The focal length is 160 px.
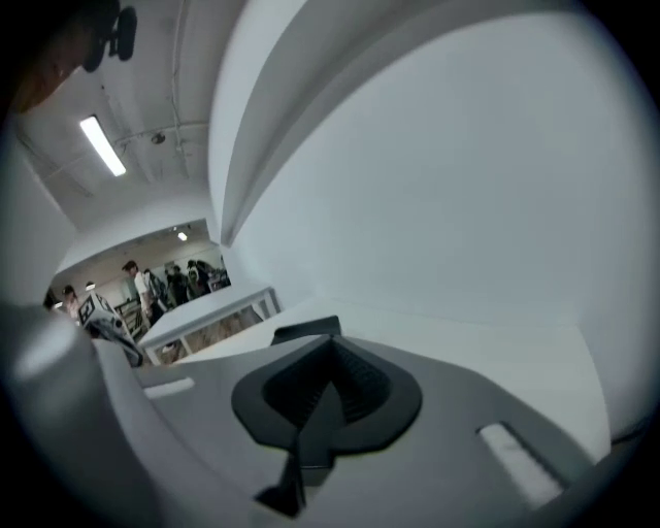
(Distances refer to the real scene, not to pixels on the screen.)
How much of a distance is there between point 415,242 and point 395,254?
0.177 ft

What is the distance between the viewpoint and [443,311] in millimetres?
272

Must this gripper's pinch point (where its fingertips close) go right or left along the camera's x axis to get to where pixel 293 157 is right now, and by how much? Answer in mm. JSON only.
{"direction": "left", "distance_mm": 127}

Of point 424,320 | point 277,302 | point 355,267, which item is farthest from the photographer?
point 277,302

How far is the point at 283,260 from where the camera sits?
79.0 centimetres

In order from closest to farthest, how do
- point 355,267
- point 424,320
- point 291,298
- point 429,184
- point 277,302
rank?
1. point 429,184
2. point 424,320
3. point 355,267
4. point 291,298
5. point 277,302

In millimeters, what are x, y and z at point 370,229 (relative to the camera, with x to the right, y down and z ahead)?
(90, -77, 355)

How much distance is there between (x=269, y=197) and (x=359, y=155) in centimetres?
54.2

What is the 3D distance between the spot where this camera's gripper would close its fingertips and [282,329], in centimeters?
22.0

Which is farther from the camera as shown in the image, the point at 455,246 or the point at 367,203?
the point at 367,203

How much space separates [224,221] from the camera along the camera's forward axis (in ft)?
4.48

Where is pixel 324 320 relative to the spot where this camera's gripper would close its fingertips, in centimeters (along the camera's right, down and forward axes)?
(-0.8, 5.9, 18.1)

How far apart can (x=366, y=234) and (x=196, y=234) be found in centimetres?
518.7

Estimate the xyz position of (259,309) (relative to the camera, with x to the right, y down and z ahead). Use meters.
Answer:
(-0.963, 0.633, 1.902)

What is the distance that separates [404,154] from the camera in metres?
0.23

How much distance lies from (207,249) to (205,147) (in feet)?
9.84

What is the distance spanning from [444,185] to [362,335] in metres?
0.33

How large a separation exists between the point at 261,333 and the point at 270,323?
5.6 centimetres

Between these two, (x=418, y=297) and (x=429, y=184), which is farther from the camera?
(x=418, y=297)

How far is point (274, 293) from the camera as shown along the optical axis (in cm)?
110.2

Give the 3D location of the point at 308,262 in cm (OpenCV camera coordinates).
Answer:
(-9.2, 0.2, 60.5)

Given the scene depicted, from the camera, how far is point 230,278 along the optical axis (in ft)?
9.55

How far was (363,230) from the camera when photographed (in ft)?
1.22

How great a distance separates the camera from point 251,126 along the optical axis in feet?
1.34

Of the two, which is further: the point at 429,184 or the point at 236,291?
the point at 236,291

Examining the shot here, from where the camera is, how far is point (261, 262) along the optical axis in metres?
1.10

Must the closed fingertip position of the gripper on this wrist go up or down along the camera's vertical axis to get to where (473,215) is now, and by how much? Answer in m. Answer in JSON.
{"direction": "up", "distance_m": 0.125}
